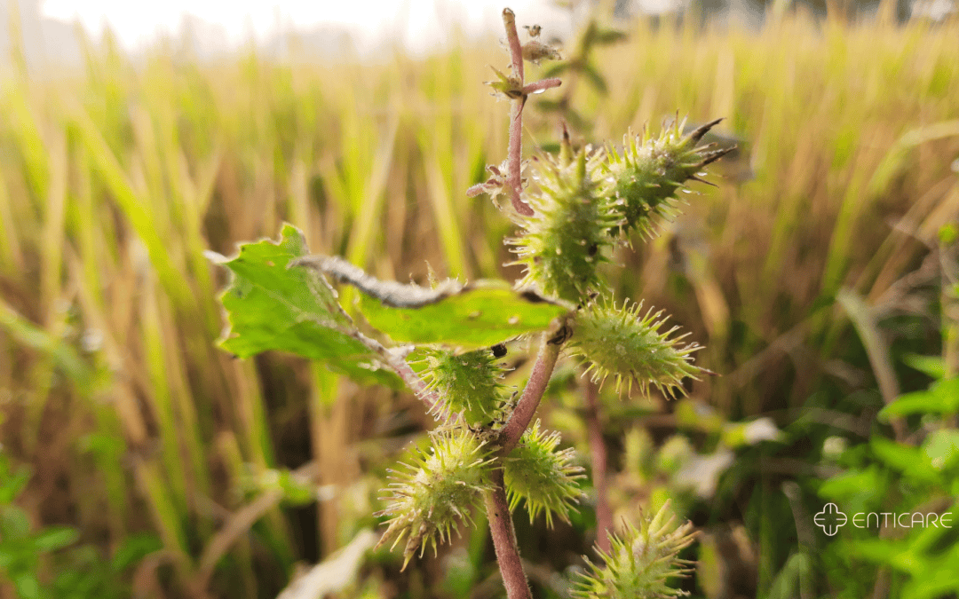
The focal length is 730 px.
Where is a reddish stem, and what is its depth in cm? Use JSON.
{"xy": [516, 120], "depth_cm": 12.1}
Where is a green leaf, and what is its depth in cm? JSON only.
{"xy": [444, 308], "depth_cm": 10.6}
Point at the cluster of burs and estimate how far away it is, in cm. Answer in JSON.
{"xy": [596, 335], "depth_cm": 11.9}
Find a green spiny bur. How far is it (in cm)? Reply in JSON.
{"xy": [567, 227], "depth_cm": 10.6}
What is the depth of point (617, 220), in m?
0.113
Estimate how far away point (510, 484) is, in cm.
13.0
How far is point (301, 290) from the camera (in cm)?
14.5
